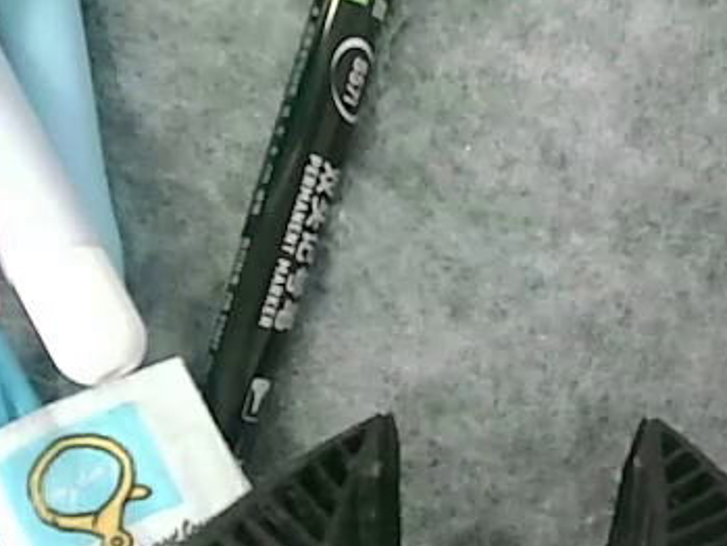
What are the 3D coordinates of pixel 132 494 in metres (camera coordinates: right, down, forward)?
(-0.028, 0.027, 0.117)

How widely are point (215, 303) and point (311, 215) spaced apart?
0.019m

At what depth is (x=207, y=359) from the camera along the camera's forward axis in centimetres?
13.5

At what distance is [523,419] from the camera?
133 mm

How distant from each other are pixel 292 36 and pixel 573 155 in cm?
4.4

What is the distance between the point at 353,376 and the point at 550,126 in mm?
47

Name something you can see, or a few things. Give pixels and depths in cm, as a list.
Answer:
- white tag [101,499]: 11.6 cm
- pen [296,199]: 12.9 cm
- white tube [11,184]: 11.9 cm

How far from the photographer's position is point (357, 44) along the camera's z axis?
0.131 meters

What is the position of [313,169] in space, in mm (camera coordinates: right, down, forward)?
(-7, -14, 130)

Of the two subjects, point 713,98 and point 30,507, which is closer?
point 30,507

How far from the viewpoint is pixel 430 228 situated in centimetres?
13.6

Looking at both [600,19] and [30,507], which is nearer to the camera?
[30,507]

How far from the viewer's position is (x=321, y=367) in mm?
134

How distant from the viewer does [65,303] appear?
0.386 ft

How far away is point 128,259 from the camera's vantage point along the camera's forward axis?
0.449 feet

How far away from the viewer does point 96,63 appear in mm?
140

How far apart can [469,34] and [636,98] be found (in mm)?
26
